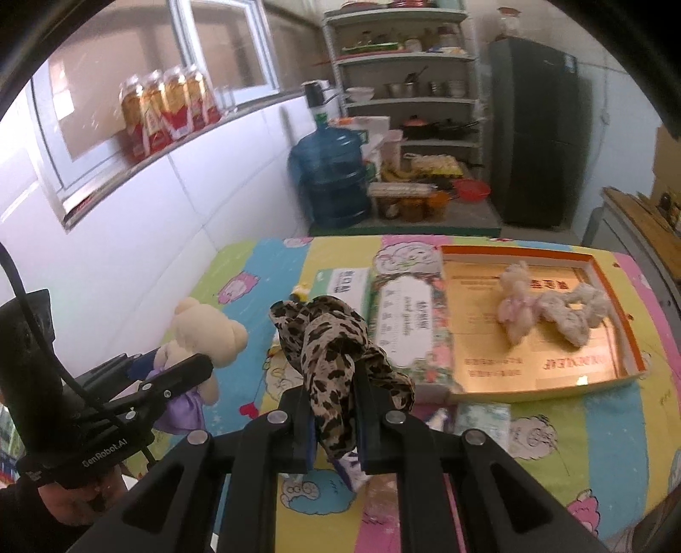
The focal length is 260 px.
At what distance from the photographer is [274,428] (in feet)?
0.236

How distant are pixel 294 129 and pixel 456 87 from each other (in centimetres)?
147.5

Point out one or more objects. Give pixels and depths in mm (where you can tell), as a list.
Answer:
- orange-rimmed tray [612, 314]
- blue water jug [331, 178]
- flowered box [408, 324]: 248 mm
- dark fridge [537, 128]
- pale fluffy scrunchie [570, 312]
- leopard-print scrunchie [336, 340]: 90 mm

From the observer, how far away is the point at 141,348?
36.0 centimetres

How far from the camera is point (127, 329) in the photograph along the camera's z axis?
335mm

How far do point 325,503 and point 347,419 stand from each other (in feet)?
0.617

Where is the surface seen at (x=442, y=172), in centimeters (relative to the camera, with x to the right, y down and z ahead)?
(56.2, -66.6, 120.5)

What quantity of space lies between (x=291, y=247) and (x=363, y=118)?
993 mm

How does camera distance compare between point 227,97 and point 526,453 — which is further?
point 227,97

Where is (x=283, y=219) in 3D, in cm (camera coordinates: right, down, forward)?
(-19.1, -27.6, 88.3)

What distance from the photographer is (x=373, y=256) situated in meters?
0.424

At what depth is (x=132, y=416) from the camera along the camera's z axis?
92 millimetres

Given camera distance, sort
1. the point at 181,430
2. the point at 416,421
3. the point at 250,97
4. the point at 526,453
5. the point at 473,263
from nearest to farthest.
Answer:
the point at 416,421, the point at 181,430, the point at 526,453, the point at 473,263, the point at 250,97

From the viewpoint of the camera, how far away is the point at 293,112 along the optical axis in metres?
0.884

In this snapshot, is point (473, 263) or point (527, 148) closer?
point (473, 263)

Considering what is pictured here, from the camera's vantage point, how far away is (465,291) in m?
0.328

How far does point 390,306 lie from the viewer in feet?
0.885

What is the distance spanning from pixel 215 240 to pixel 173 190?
0.555 ft
